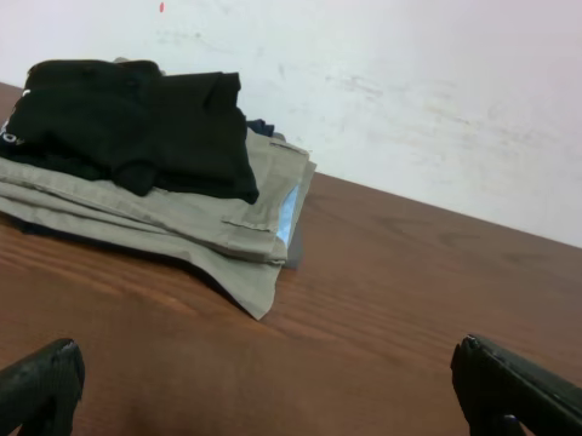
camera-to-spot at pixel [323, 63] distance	52.9 cm
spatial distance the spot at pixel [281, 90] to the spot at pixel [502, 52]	29.1 cm
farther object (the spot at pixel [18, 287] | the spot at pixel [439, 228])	The spot at pixel [439, 228]
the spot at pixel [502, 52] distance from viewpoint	52.2 cm
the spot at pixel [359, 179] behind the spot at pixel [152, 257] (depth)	27.1 cm
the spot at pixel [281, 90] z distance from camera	54.7 cm
